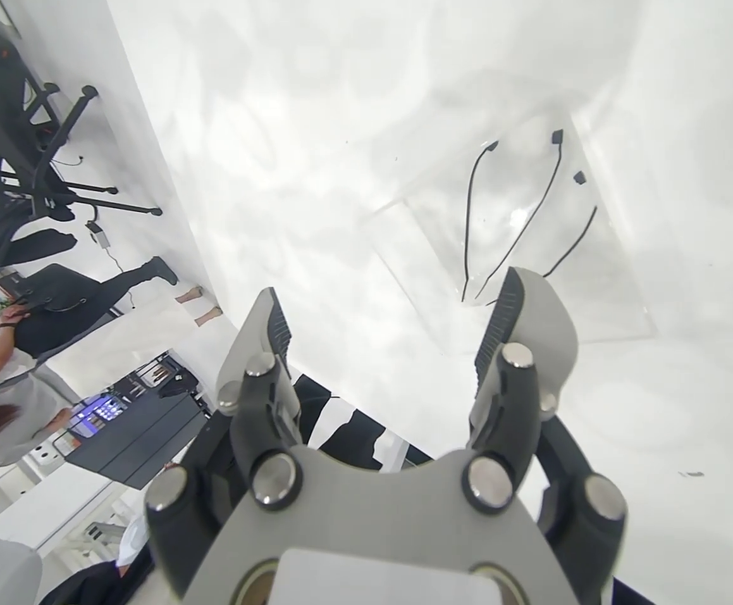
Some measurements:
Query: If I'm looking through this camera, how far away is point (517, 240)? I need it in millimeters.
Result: approximately 138 mm
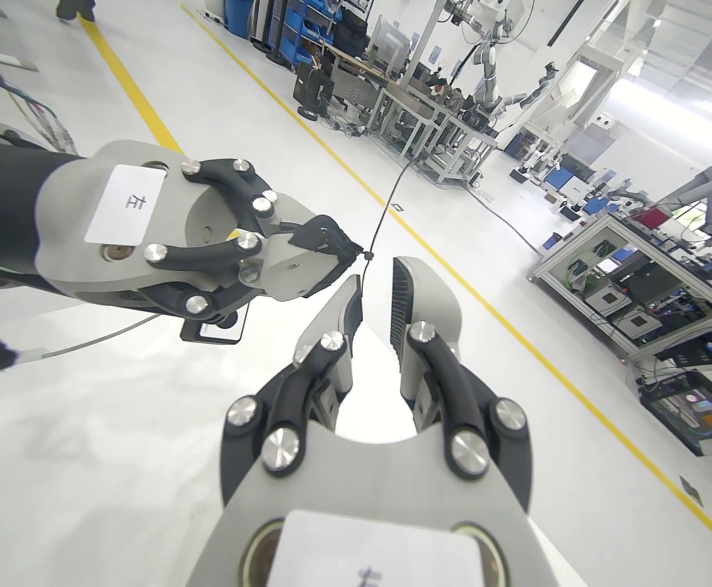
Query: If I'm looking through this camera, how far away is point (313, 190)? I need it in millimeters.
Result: approximately 2068 mm
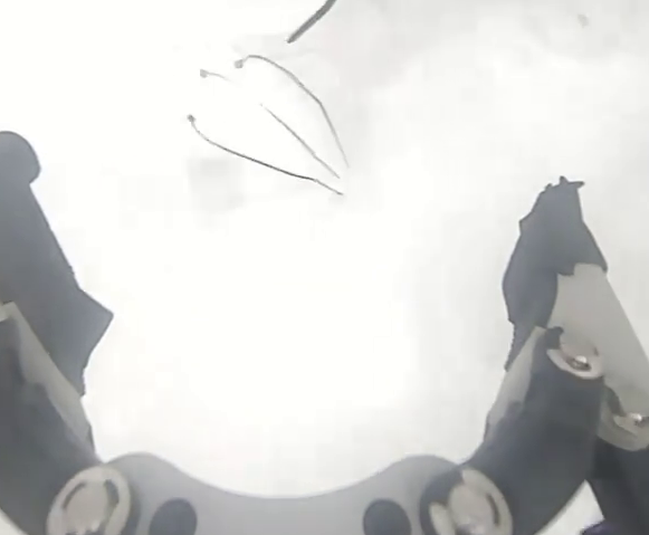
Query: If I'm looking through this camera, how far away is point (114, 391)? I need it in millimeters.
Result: approximately 292 mm
